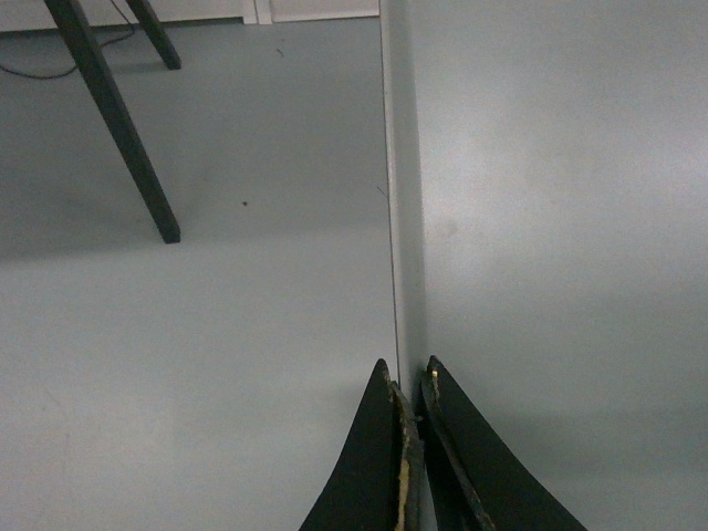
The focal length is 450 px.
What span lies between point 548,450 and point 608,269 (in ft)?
0.16

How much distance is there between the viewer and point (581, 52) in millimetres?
127

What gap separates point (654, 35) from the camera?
0.419 ft

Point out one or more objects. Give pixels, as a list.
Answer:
- grey floor (199,311)

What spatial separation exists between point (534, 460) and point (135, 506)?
935mm

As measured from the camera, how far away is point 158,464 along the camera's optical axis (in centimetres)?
84.8

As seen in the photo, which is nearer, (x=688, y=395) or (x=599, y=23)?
(x=688, y=395)

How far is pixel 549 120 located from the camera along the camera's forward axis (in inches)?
4.81

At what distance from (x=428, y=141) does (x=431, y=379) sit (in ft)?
0.22

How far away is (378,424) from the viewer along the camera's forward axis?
0.247 feet

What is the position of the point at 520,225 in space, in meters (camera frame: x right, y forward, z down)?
(0.040, 0.115, -0.013)

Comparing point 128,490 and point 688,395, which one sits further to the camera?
point 128,490

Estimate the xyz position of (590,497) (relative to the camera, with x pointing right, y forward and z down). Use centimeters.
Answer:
(5.1, 10.0, 5.0)

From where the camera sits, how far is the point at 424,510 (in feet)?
0.29

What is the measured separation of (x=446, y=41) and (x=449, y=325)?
0.263ft

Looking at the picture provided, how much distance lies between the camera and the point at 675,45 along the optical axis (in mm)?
127

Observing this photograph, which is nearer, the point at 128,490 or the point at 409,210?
the point at 409,210

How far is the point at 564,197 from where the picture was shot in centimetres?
11.7
